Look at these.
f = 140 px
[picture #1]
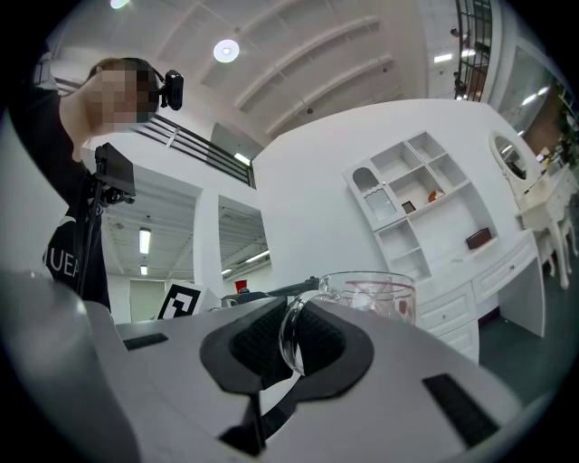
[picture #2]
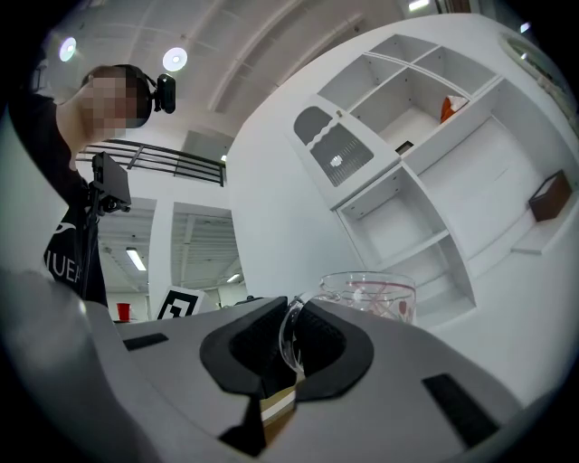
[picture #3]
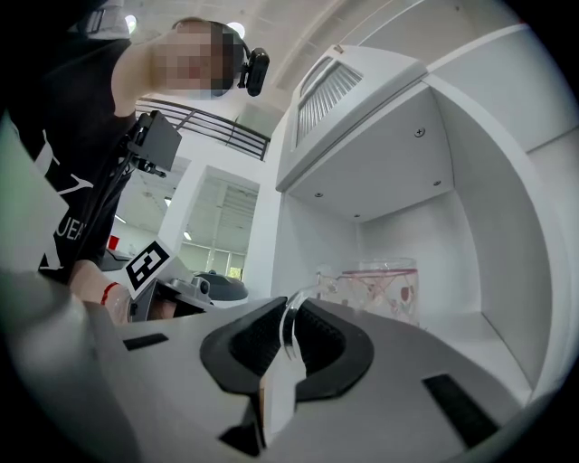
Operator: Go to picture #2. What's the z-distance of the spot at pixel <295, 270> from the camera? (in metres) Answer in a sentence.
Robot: That's 0.95 m.
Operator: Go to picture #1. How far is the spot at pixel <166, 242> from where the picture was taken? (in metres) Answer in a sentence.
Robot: The camera is 2.38 m from the spot at pixel <166, 242>.
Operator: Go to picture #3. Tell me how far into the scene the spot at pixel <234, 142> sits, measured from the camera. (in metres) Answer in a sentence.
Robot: It's 2.20 m away.
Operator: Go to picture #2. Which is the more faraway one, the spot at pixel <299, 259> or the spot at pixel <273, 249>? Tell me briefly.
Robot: Farther: the spot at pixel <273, 249>
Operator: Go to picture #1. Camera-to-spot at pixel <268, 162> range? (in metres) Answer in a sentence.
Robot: It's roughly 2.43 m from the lens.
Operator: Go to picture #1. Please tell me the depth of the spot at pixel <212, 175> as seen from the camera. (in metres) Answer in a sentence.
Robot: It's 1.71 m away.
